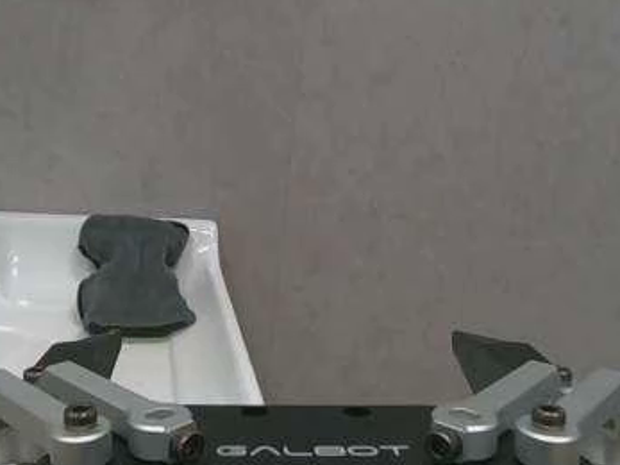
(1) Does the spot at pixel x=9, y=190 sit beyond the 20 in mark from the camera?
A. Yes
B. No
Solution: A.
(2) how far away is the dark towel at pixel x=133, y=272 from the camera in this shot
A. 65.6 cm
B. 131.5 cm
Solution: A.
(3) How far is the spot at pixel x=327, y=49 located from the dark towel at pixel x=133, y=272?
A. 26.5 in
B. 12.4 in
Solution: B.
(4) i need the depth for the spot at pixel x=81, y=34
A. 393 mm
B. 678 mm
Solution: B.
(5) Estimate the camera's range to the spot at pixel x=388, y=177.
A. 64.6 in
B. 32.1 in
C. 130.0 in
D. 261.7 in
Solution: B.
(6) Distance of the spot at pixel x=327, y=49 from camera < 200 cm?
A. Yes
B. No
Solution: A.
